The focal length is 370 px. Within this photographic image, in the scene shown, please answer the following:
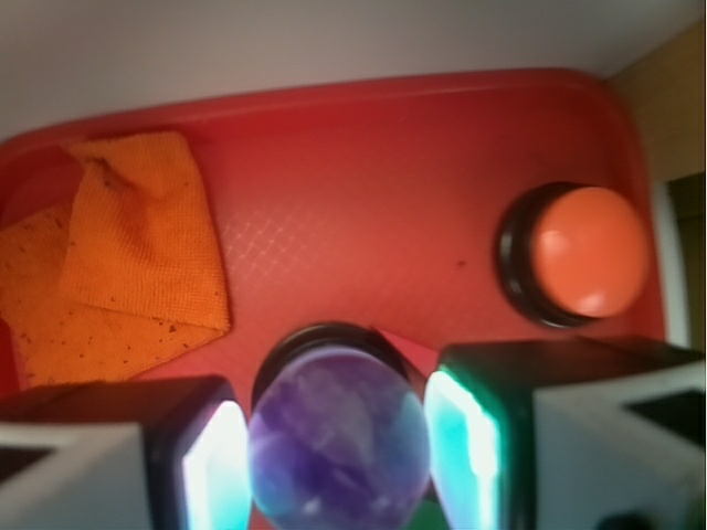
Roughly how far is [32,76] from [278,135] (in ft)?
0.391

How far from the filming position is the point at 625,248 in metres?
0.188

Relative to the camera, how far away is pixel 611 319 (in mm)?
221

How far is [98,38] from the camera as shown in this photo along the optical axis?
137 mm

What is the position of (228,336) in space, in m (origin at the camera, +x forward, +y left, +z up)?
(0.198, 0.059, -0.036)

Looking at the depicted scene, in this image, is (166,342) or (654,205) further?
(654,205)

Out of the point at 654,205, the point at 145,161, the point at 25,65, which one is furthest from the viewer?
the point at 654,205

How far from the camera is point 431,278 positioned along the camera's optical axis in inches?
8.29

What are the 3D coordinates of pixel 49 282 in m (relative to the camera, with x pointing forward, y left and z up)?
(0.183, 0.152, -0.006)

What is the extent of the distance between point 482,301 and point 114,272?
0.201 metres

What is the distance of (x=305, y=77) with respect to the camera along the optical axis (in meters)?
0.191

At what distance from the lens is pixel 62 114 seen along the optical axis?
17.8 cm

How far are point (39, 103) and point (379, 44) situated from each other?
17.1cm

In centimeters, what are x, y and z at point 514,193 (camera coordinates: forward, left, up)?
(21.7, -10.8, 4.6)

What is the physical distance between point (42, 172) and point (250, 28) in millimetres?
141

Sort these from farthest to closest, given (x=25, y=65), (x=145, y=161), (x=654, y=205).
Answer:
(x=654, y=205) > (x=145, y=161) > (x=25, y=65)

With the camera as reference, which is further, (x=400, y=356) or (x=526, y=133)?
(x=526, y=133)

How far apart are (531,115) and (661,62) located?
0.265 feet

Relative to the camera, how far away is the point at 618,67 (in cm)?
21.2

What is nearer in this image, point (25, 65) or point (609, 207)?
point (25, 65)

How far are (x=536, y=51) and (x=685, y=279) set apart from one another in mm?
190

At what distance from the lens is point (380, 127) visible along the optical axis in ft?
0.688

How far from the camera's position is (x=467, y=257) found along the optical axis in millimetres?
213
